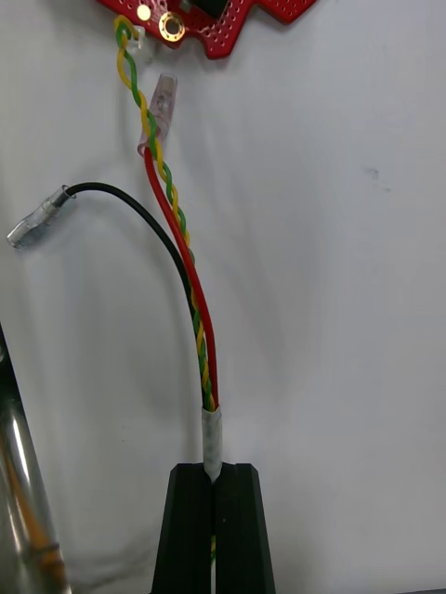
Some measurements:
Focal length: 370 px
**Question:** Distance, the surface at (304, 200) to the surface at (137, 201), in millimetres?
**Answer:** 47

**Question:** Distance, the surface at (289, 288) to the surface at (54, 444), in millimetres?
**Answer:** 92

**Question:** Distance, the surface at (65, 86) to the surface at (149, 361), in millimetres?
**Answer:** 80

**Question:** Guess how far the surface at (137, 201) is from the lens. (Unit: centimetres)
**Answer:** 10

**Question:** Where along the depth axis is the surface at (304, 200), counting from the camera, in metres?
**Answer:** 0.10

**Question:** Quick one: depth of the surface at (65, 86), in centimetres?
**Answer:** 9

